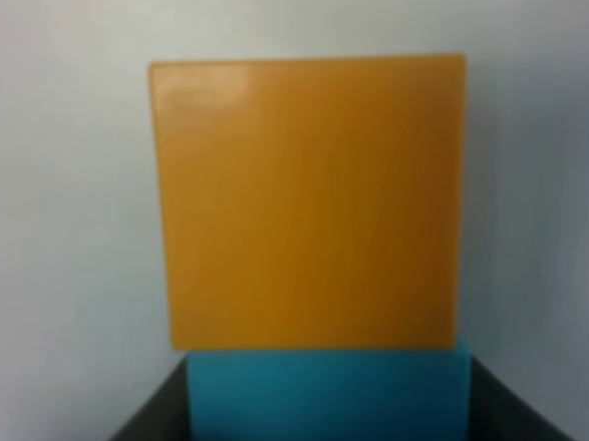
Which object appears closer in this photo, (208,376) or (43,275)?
(208,376)

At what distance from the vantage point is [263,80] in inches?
3.45

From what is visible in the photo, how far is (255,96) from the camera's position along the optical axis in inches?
3.48

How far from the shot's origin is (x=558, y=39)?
11.7 centimetres

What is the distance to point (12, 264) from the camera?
12.8cm

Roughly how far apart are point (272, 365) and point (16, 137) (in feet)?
0.223

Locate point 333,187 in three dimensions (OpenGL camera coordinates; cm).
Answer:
(0.6, 0.5, -9.1)

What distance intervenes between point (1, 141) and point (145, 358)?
53mm

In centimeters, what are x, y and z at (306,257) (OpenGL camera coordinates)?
(0.2, -0.6, -9.4)

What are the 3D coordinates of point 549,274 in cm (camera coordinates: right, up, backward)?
(5.3, -1.1, -12.7)

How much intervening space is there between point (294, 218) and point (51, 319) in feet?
0.219

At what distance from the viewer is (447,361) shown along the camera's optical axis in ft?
0.326

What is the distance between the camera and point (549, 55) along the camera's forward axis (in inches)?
4.64

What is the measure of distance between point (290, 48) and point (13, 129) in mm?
56

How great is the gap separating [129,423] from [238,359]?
0.073ft

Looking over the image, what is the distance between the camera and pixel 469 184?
12.5 centimetres

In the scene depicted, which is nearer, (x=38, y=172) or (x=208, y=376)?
(x=208, y=376)

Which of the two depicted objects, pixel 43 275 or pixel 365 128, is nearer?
pixel 365 128

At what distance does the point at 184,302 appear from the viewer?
9.7 centimetres

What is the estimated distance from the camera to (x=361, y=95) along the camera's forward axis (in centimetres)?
8.8
